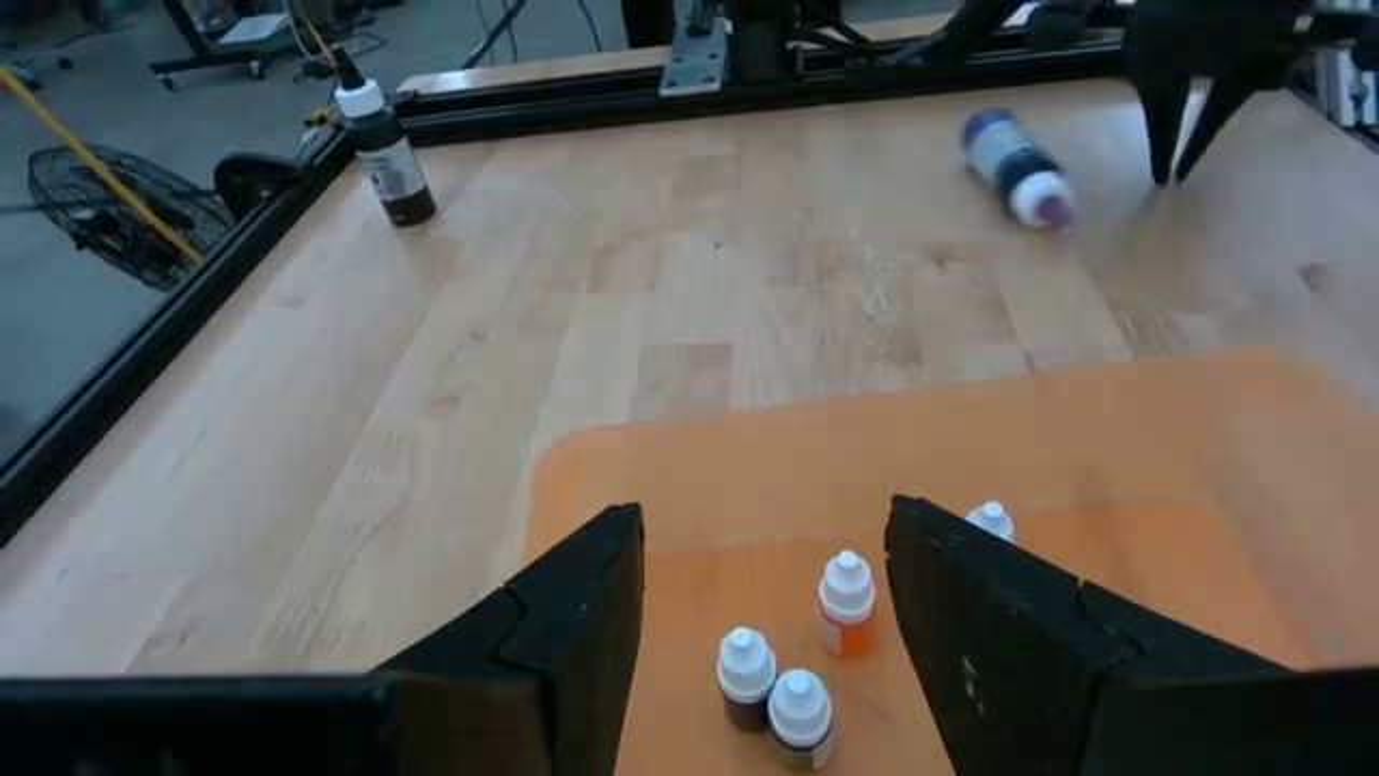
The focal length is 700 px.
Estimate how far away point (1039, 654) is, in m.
0.07
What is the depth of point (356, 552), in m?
0.30
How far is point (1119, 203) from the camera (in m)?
0.41
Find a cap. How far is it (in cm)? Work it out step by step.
Location: (802, 708)
Opposite edges: (768, 708), (830, 708)
Span in pixels = 830 - 768 = 62 px
True span: about 1.7 cm
Distance from the camera = focal length * true span / span in pixels = 700 * 1.7 / 62 = 19.2 cm
